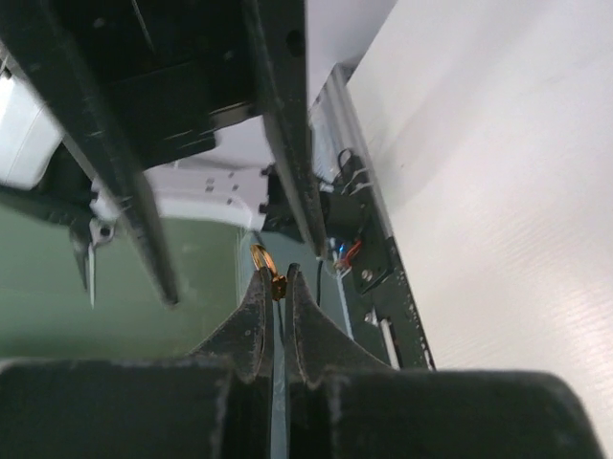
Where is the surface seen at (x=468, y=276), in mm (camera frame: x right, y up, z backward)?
(153, -45, -398)

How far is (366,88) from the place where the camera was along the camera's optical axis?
0.624 metres

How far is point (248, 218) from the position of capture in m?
0.483

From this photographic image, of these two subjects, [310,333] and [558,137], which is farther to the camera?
[558,137]

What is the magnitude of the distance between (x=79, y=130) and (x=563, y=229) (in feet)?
1.089

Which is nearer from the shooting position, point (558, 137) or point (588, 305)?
point (588, 305)

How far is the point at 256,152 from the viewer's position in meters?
0.834

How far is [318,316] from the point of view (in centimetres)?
9.8

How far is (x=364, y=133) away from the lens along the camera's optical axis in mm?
612

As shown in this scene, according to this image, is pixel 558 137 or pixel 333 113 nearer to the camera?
pixel 558 137

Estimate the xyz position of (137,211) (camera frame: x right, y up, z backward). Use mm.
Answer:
(-60, 6, -142)

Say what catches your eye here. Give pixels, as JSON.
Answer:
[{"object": "small thin gold ring", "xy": [262, 261]}]

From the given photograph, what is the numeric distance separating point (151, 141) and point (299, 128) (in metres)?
0.072

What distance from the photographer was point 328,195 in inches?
21.49

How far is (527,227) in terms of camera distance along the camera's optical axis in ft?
1.148

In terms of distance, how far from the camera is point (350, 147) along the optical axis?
618 millimetres

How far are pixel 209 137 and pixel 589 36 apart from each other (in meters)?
0.314

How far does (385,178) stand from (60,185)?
386 millimetres
